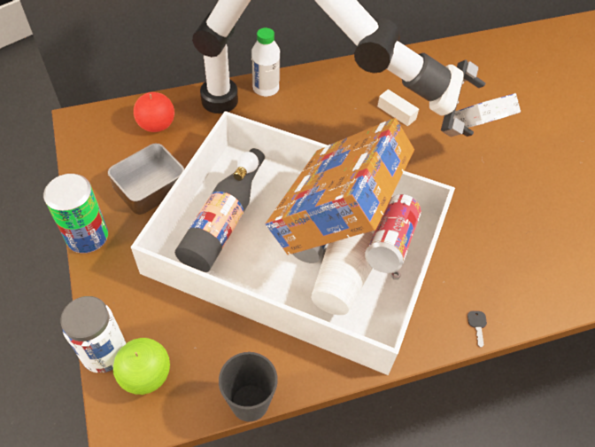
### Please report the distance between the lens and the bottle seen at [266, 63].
around 1090 mm

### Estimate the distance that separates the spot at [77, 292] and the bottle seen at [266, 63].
around 515 mm

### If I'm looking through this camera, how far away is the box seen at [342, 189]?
around 776 mm

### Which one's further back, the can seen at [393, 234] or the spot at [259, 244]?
the spot at [259, 244]

